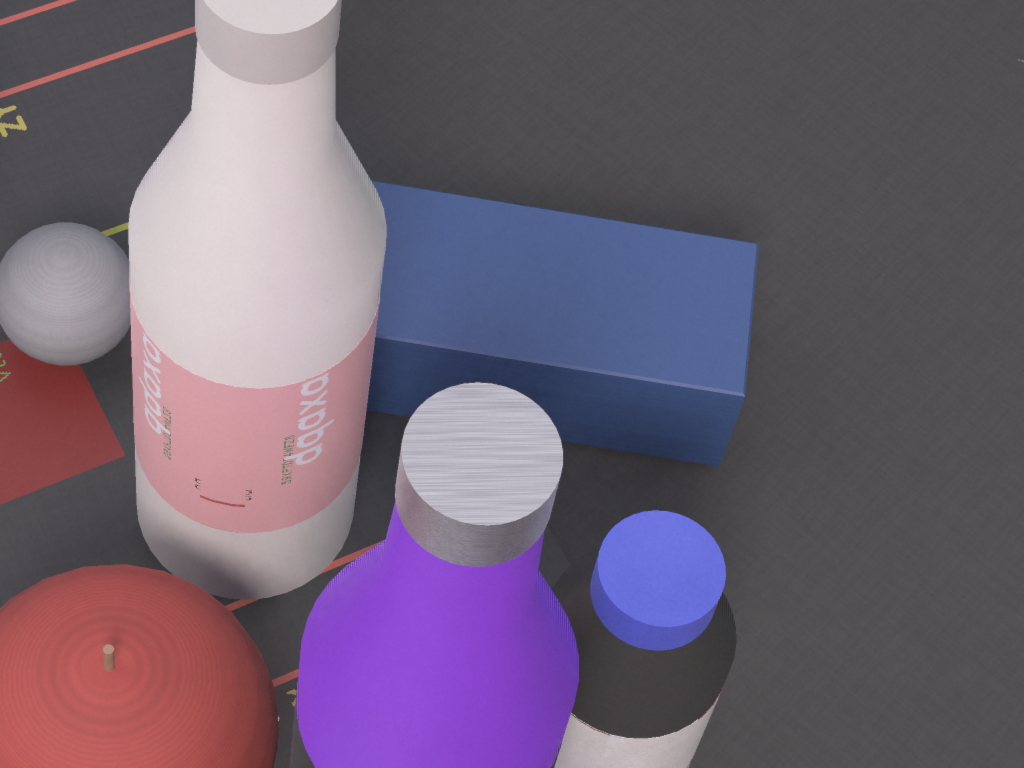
Input: Camera-to-block @ (566,320) range, in millimetres? No need to be exact. Reply in plain English.
Output: I'd say 735mm.
Input: Distance of the bottle @ (254,308) from the lens, in millimetres? No need to be exact. Reply in plain English.
Output: 605mm, roughly.
Input: How far into the scene is the spot at (623,340), counting from the camera, in millimetres? No need to be exact. Reply in plain English.
Output: Its depth is about 734mm.
Input: Could you estimate how far the spot at (0,650) is from the camera, in millimetres? No need to be exact. Reply in plain English.
Output: Roughly 641mm.
